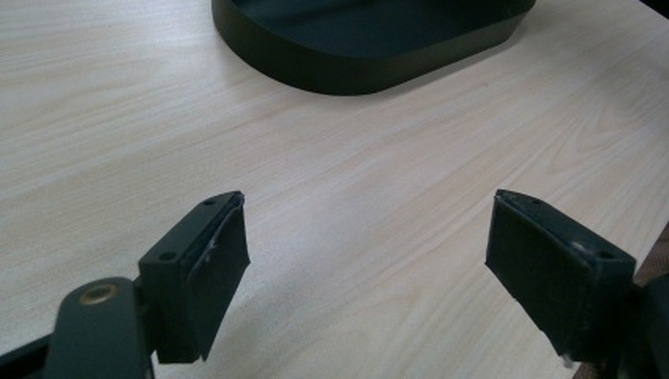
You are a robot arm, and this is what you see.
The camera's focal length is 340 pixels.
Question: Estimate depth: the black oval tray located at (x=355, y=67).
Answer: 196mm

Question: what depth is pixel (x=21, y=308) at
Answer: 118mm

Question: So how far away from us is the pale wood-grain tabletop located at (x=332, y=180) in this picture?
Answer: 179mm

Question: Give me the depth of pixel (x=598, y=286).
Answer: 64mm

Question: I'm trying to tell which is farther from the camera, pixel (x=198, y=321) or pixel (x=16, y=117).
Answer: pixel (x=16, y=117)

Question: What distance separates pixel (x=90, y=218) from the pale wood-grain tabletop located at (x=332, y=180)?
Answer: 107mm

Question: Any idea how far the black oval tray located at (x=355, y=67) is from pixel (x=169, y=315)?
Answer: 167mm

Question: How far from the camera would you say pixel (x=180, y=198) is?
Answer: 154mm

